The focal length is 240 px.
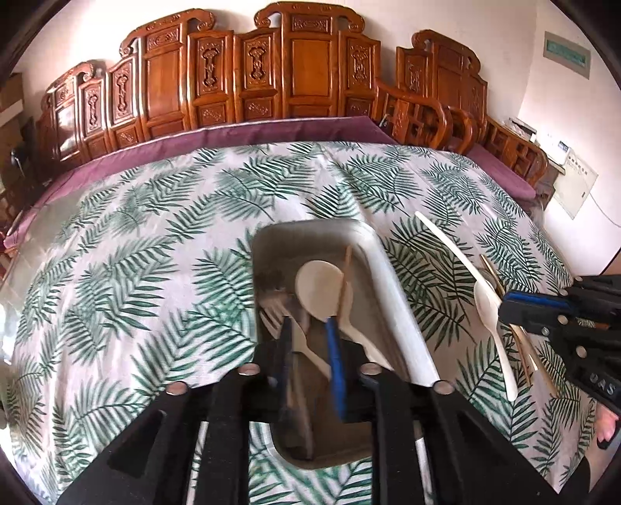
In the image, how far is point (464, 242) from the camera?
31.5 cm

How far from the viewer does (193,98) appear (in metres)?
0.81

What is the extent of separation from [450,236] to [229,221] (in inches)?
12.82

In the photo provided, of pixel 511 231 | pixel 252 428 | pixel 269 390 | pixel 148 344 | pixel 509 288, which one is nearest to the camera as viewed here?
pixel 269 390

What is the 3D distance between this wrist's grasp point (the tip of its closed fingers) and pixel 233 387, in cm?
6.7

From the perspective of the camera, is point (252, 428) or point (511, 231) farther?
point (511, 231)

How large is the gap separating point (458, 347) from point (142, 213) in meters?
0.48

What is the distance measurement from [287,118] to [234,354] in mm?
1093

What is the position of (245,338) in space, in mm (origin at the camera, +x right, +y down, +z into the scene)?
(-61, 69, 210)

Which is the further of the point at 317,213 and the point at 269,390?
the point at 317,213

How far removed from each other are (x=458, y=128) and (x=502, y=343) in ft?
2.60

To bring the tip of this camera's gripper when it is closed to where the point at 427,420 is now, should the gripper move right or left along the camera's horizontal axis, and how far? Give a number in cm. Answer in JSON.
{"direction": "right", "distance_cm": 4.0}

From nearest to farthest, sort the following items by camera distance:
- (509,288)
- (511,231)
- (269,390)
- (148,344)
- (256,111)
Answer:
(269,390) → (148,344) → (509,288) → (511,231) → (256,111)

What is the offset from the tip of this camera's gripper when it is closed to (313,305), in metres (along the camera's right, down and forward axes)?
(0.003, 0.002, 0.080)

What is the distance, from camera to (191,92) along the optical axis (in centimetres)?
78.7

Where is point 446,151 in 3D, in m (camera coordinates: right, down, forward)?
(0.410, -0.340, 0.577)

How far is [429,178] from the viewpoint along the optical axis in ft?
1.43

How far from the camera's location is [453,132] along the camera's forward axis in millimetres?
673

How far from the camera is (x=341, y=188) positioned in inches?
14.78

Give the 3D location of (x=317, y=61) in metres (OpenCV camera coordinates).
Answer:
(0.033, -0.941, 0.814)

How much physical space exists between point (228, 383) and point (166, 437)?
3.1 cm

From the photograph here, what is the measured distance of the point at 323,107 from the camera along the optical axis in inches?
37.78

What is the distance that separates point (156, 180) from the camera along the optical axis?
38.4cm

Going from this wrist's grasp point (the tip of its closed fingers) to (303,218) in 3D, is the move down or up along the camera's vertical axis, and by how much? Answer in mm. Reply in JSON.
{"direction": "up", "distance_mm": 97}

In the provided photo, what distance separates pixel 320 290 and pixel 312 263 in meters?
0.03

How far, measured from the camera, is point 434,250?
0.29 m

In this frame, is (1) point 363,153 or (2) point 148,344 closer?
(2) point 148,344
